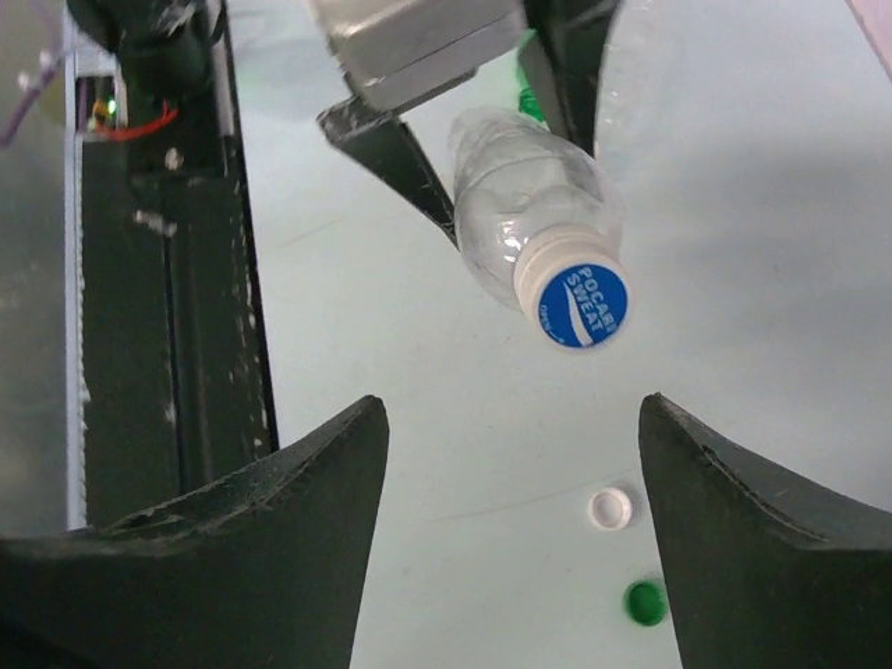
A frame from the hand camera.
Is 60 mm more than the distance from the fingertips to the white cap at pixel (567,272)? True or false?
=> true
